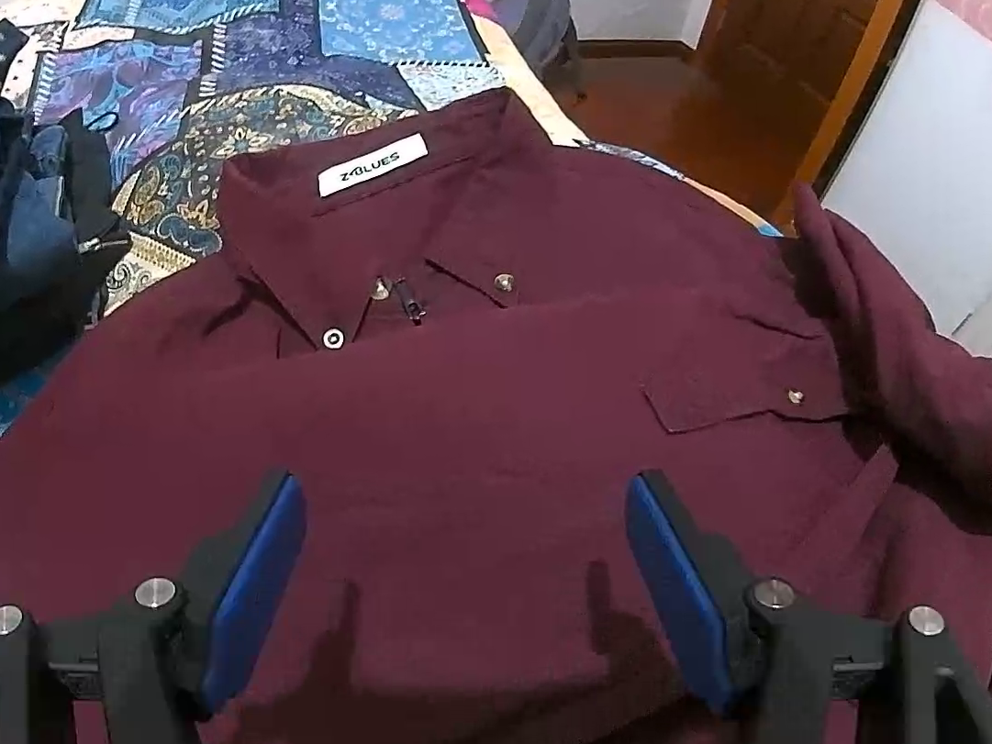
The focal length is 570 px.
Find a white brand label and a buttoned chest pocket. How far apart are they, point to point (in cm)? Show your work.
White brand label: pixel (373, 165), depth ≈ 30.5 cm
Buttoned chest pocket: pixel (741, 402), depth ≈ 21.4 cm
Offset in the image plane ≈ 20.7 cm
Depth offset = 30.5 - 21.4 = 9.1 cm
Straight-line distance = √(offset in the image plane² + depth offset²) = √(20.7² + 9.1²) = 22.6 cm
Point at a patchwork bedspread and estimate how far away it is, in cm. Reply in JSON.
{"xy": [318, 30], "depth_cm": 55.9}
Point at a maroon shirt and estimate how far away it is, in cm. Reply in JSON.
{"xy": [465, 443], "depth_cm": 20.3}
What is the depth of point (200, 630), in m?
0.066
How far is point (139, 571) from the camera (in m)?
0.182
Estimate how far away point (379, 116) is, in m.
0.344
